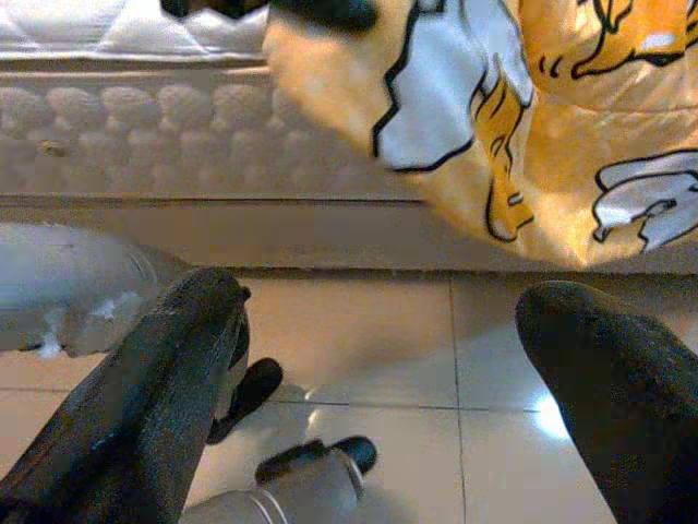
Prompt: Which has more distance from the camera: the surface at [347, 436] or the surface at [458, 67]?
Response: surface at [347, 436]

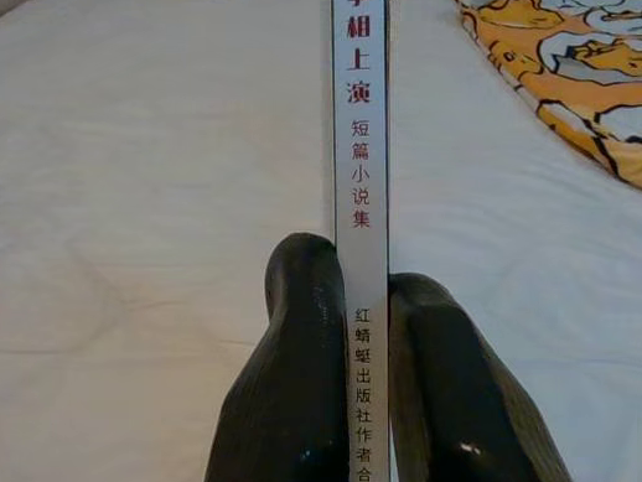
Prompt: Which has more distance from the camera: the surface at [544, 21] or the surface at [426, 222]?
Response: surface at [544, 21]

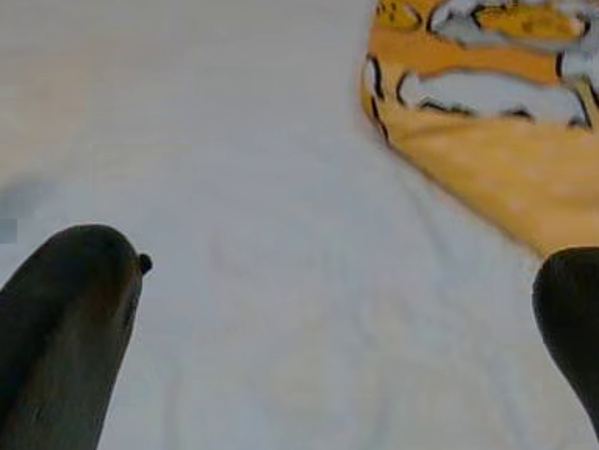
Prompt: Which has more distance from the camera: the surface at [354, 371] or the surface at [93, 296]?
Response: surface at [354, 371]

